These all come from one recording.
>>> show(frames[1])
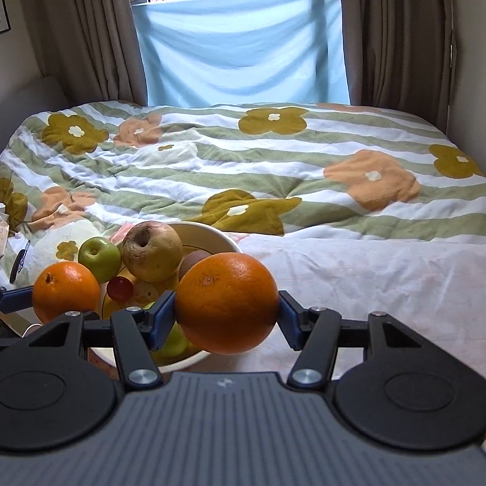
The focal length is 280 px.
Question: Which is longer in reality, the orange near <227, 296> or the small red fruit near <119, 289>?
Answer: The orange

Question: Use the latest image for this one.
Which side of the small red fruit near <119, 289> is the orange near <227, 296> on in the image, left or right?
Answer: Right

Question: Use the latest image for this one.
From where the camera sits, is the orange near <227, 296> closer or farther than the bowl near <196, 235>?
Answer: Closer

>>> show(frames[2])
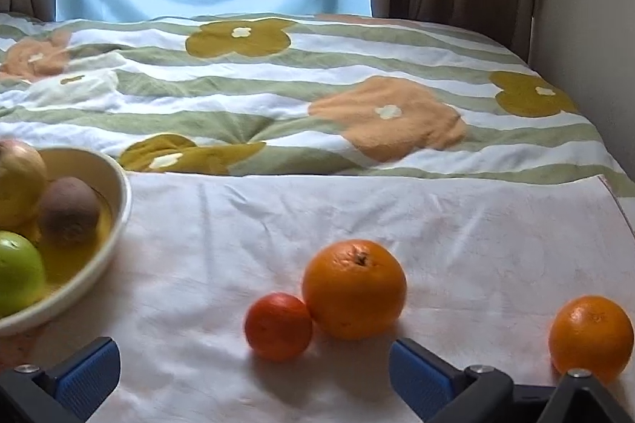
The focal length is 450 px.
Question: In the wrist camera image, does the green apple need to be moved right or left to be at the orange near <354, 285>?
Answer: Right

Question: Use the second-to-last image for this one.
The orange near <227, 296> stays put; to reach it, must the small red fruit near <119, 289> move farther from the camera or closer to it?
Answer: Closer

